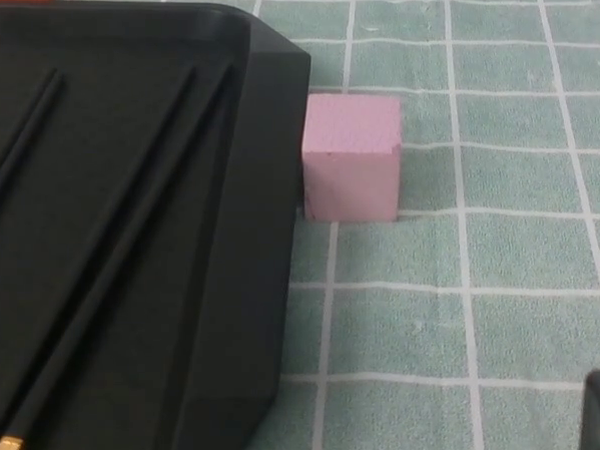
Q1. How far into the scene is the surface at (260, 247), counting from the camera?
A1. roughly 30.4cm

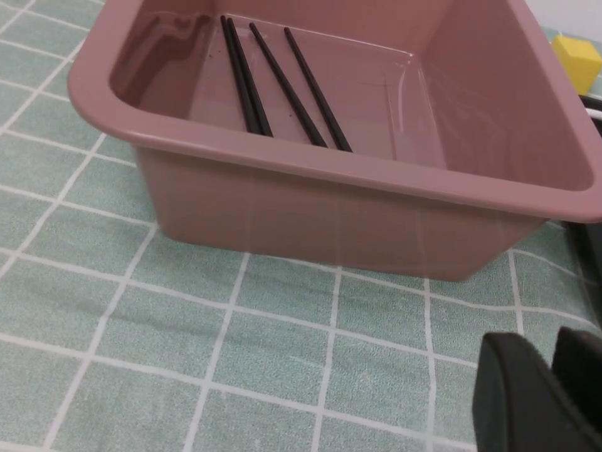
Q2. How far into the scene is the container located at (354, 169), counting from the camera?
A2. roughly 20.7cm

